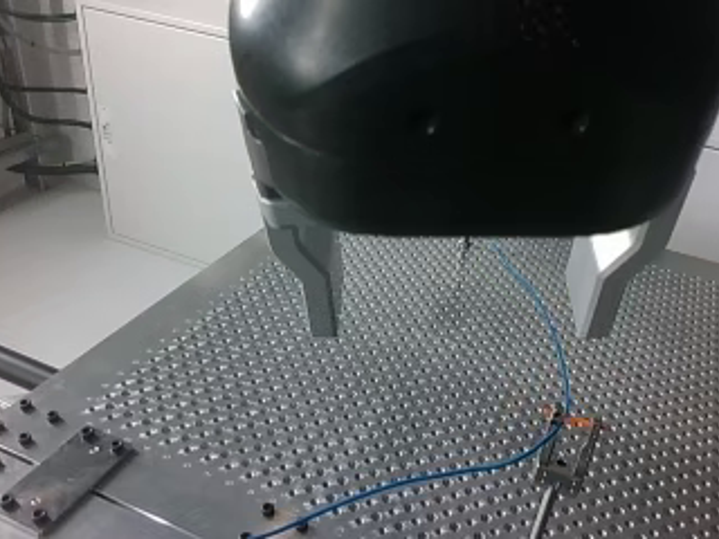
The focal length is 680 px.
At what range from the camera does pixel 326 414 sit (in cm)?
63.5

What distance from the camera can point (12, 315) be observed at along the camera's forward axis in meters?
1.839

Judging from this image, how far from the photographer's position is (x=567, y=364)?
0.722 meters

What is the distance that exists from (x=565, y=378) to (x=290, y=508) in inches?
12.44

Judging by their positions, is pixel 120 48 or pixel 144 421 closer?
pixel 144 421

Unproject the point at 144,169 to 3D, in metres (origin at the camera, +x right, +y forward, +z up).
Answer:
(-0.607, 2.006, 0.283)

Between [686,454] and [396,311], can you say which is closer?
[686,454]

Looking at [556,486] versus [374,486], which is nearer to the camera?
[556,486]

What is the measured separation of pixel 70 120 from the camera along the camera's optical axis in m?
2.311

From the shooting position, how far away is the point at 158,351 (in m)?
0.694

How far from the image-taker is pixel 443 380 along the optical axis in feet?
2.255

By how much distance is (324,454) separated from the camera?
1.938 ft

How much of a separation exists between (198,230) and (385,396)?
147.1 cm

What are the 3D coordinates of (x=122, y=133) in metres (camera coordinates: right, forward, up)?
(-0.659, 1.980, 0.379)

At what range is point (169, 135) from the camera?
75.10 inches

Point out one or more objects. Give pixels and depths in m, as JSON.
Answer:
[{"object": "clip post", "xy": [556, 474], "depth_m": 0.429}]

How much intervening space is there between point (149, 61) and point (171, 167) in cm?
28.4

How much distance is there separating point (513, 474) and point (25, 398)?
1.418 ft
